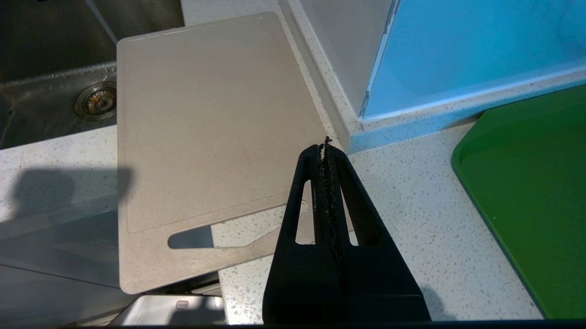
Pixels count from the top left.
depth of the cutting board seen at (x=205, y=123)
Measure in mm.
Answer:
371 millimeters or so.
Depth to point (x=519, y=262), please. Measure in mm.
Answer:
Approximately 290 millimeters.
Point (x=312, y=18) — depth? Measure in mm.
Answer:
Point (x=312, y=18) sits about 386 millimeters away.
Estimate the camera's range to point (x=325, y=36). Measure in mm.
Answer:
Its depth is about 353 millimeters.
In terms of depth, which comes first from the camera: point (x=373, y=127) or point (x=205, y=100)?
Answer:
It's point (x=373, y=127).
Taking 200 millimeters as the threshold, is point (x=565, y=198) beyond it from the camera?
Answer:
yes
What distance separates point (x=35, y=230) from the camera? Measure in mm.
Answer:
It's about 342 millimeters away.
